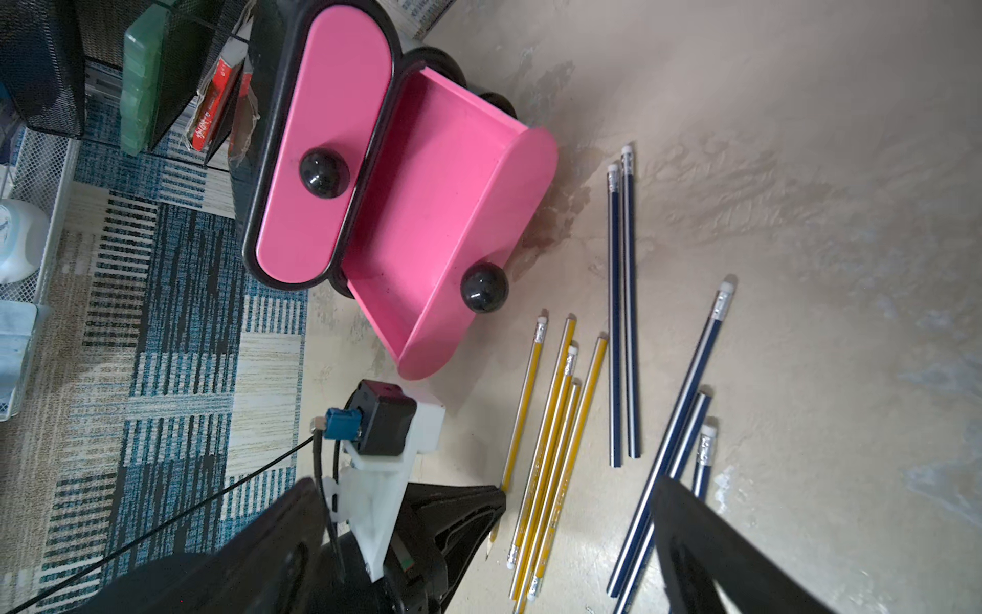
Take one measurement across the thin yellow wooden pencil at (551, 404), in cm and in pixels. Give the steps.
Actual size ≈ 19.5 cm
Opposite edges: (511, 568), (573, 315)
Apparent size = sqrt((573 - 511)^2 + (568 - 315)^2) = 260 px
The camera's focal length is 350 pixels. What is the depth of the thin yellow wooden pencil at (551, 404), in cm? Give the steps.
Distance from the camera = focal length * actual size / apparent size = 350 * 19.5 / 260 = 26.2 cm
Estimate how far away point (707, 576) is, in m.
0.08
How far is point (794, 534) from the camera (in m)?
0.16
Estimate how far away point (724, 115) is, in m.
0.20
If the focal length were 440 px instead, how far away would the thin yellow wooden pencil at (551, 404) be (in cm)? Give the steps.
Distance from the camera = focal length * actual size / apparent size = 440 * 19.5 / 260 = 33.0 cm
